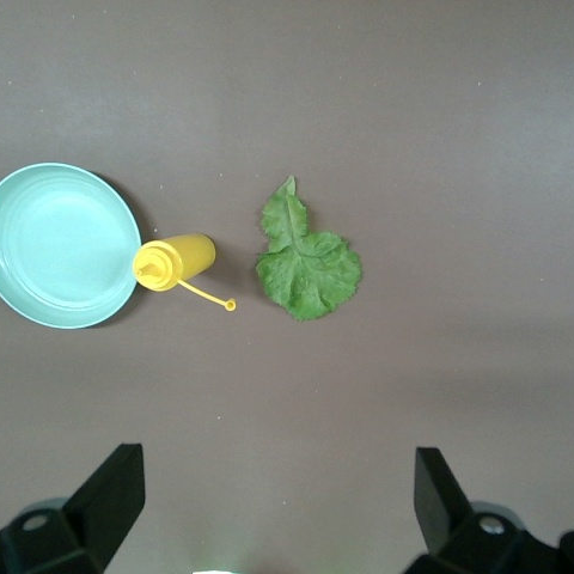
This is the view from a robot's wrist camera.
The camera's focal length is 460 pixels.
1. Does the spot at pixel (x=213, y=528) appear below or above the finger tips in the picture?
below
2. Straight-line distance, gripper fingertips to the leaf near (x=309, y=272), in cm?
40.8 centimetres
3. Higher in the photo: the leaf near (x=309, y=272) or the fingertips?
the leaf near (x=309, y=272)
